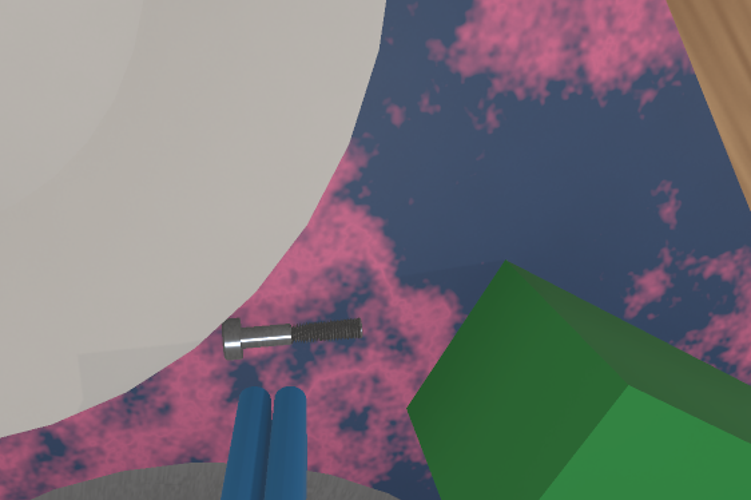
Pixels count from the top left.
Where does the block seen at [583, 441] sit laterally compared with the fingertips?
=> Roughly 6.2 centimeters to the right for the block seen at [583, 441].
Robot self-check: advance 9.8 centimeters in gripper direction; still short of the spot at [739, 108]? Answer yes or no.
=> No.
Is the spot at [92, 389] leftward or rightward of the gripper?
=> Should be left.
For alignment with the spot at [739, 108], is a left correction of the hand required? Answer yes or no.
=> No.
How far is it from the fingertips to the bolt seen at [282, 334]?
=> The bolt seen at [282, 334] is 4.1 centimeters away.
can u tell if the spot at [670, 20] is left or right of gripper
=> Right!
